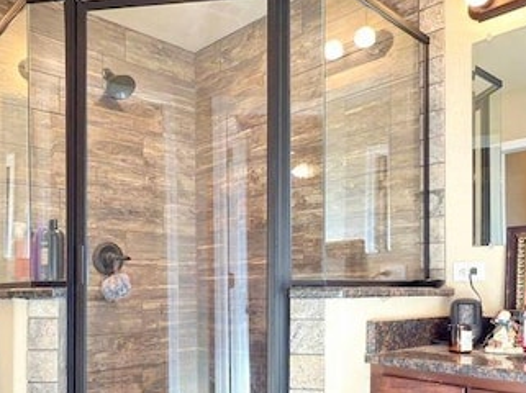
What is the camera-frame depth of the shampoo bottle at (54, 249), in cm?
205.7
